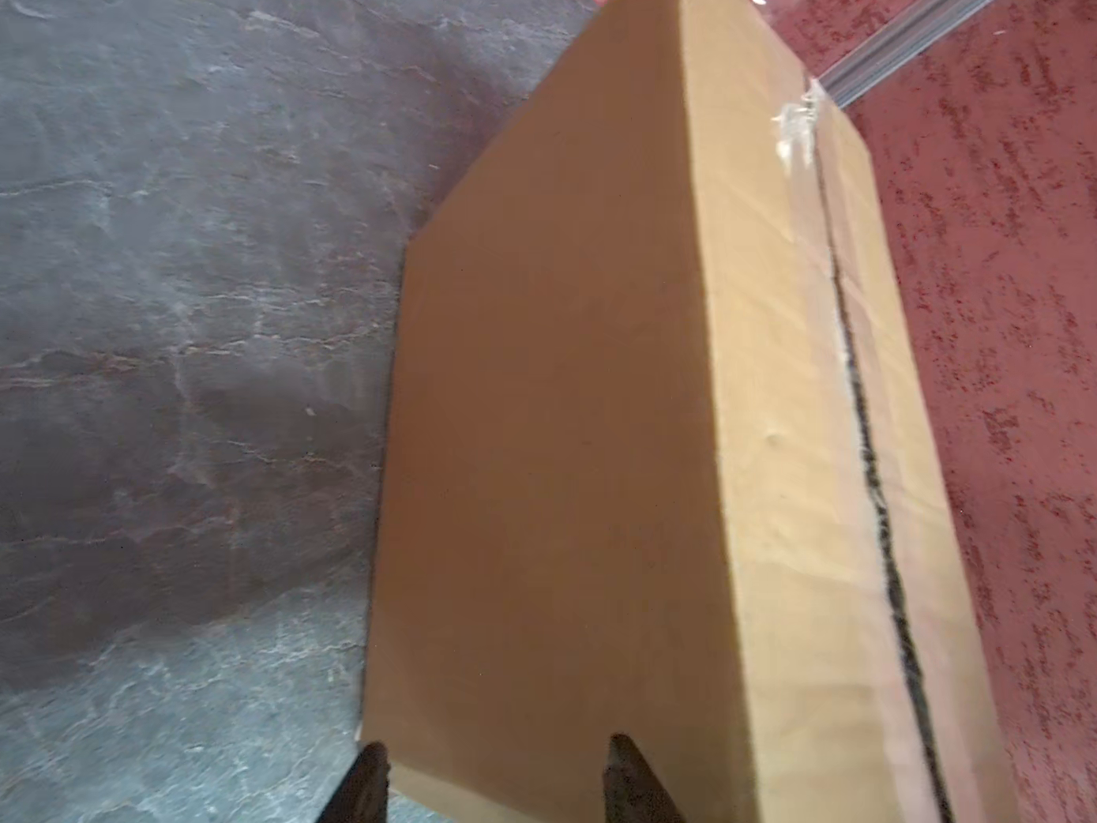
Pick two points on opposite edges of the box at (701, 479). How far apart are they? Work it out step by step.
True span ≈ 19.8 cm
Edges: (377, 552), (929, 428)
Span in pixels = sqrt((929 - 377)^2 + (552 - 428)^2) = 566 px
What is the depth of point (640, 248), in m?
0.131
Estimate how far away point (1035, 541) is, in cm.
53.0
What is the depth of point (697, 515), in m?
0.102
